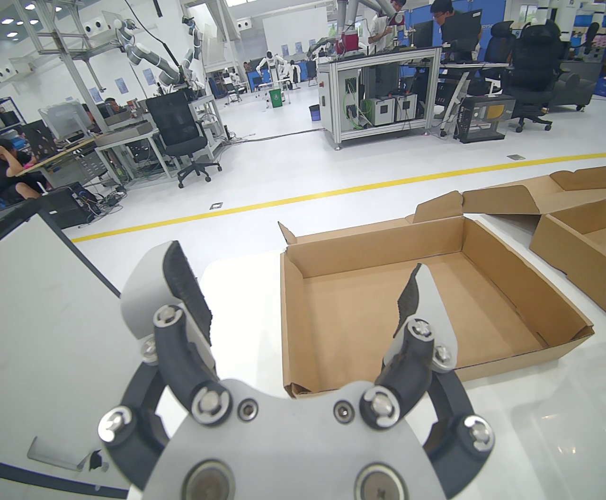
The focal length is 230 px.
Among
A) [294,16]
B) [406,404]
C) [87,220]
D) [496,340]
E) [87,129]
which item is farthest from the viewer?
[294,16]

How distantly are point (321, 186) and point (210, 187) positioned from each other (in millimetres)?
1367

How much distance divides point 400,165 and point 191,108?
2.634 metres

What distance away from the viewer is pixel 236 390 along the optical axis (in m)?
0.064

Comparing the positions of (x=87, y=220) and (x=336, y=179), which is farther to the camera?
(x=87, y=220)

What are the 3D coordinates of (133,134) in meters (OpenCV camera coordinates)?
(-2.187, -1.595, 2.930)

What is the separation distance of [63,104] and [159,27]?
187.5 centimetres

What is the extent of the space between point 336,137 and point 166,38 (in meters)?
3.284

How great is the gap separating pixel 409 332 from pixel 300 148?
338.6 cm

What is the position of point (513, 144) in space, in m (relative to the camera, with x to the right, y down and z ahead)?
(2.316, -1.147, 2.220)

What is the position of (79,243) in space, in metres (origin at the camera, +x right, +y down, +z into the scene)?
(-2.248, -0.102, 2.236)

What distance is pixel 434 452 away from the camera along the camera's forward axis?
0.201ft

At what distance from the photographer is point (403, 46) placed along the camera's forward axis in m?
2.465

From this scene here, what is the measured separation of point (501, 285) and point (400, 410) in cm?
37.5

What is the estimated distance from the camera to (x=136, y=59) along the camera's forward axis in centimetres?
256.8

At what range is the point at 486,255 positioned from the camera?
0.338 metres

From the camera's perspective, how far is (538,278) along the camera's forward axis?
25.6cm

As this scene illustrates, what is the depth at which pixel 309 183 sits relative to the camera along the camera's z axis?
2.325 meters

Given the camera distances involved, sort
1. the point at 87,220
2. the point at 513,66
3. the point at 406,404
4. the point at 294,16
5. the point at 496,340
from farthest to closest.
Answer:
the point at 294,16
the point at 87,220
the point at 513,66
the point at 496,340
the point at 406,404

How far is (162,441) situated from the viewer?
65mm

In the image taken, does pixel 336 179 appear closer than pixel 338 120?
Yes

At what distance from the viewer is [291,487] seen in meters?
0.046
